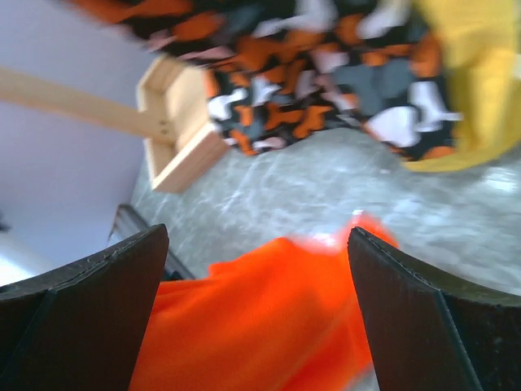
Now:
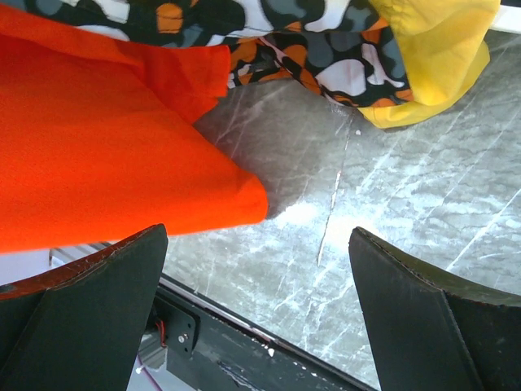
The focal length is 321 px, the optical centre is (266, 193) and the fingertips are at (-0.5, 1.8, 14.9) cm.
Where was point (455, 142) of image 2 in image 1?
[482, 199]
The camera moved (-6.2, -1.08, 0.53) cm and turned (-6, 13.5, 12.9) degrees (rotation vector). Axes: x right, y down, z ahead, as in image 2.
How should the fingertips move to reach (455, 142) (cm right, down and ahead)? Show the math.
Same point in image 1: (482, 199)
Lens distortion: small
Corrected for the turn = (482, 199) rotated by (6, -13.5, -12.9) degrees = (381, 131)
Shift in x = 381 - 455 = -74 px
Pixels from centre = 381 - 266 = 115 px
Depth = (focal length * move right - pixels from centre * move ahead) / shift = (321 * (-6.2) - 115 * 0.53) / (-74) = (-1990.2 - 60.95) / (-74) = -2051.15 / (-74) = 27.7 cm
Right of the camera ≈ 16.5 cm
Down from the camera ≈ -4.4 cm
Offset = (right, down, depth) - fingertips = (16.5, -4.4, 27.7) - (-0.5, 1.8, 14.9) = (17.0, -6.2, 12.8) cm
Is that point where the fingertips would close? no
